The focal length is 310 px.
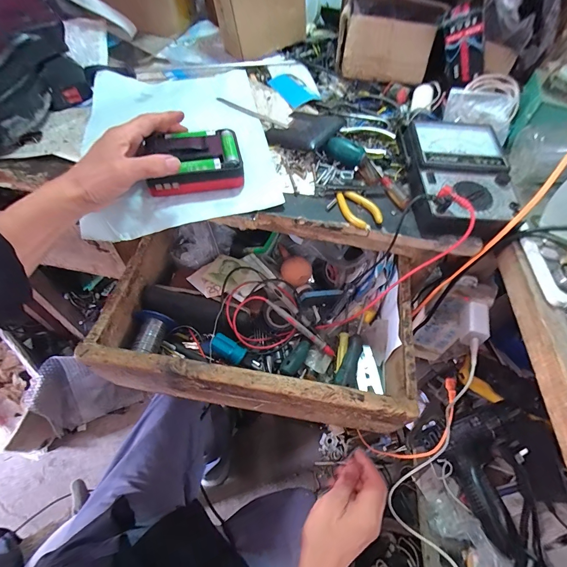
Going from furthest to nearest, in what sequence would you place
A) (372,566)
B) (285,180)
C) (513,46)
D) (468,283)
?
(372,566) → (513,46) → (468,283) → (285,180)

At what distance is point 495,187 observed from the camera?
1.218 feet

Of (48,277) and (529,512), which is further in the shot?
(48,277)

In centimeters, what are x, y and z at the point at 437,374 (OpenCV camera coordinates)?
(32.3, 19.1, 65.7)

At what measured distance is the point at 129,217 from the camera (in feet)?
1.277

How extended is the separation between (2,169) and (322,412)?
51.2 centimetres

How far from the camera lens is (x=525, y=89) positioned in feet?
1.675

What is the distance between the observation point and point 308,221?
1.267 feet

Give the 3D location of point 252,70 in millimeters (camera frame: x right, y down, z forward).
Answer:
(-58, -394, 580)

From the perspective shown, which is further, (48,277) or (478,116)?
(48,277)

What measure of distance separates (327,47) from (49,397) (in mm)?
1120

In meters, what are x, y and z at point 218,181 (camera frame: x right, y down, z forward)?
(-0.080, -0.127, 0.390)

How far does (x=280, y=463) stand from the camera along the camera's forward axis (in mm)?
960

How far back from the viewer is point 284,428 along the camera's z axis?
102.0 centimetres

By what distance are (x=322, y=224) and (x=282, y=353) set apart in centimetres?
19.7

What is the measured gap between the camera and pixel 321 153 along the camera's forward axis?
45.6 centimetres

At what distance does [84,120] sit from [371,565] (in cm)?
98.6

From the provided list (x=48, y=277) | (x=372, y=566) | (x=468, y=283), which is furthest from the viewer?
(x=48, y=277)

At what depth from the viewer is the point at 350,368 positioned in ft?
1.419

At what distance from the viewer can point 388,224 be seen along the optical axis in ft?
1.274

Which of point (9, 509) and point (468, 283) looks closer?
point (468, 283)

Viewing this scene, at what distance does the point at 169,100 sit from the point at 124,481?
0.593 meters

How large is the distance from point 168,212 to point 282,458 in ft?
2.843
